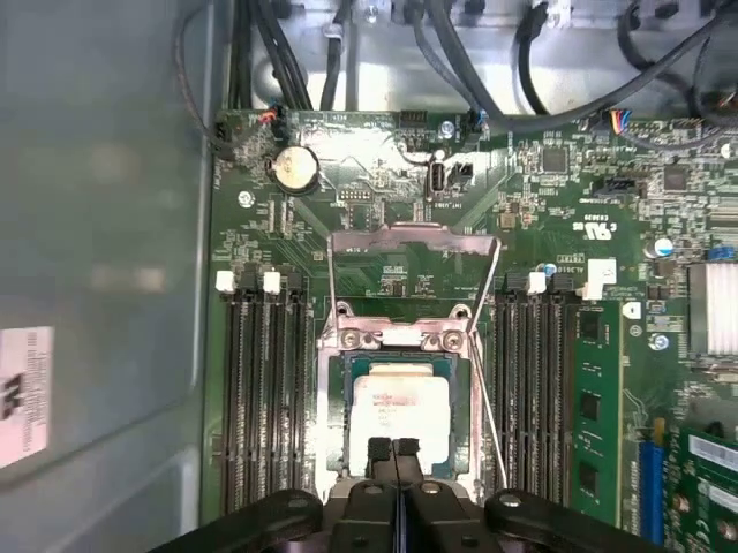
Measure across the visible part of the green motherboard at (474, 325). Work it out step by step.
Actual size ≈ 22.5 cm
Edge pixels: (209, 311), (690, 337)
Size in the image = √((690 - 209)² + (337 - 311)²) = 482 px
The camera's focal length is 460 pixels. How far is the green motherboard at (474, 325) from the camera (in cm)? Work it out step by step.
Depth = focal length × actual size / size in the image = 460 × 22.5 / 482 = 21.5 cm
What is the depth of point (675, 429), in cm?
19.1
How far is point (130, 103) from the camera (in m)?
0.15
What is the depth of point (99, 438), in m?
0.13
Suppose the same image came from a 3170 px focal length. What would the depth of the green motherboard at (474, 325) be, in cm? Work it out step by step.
Depth = focal length × actual size / size in the image = 3170 × 22.5 / 482 = 148.0 cm
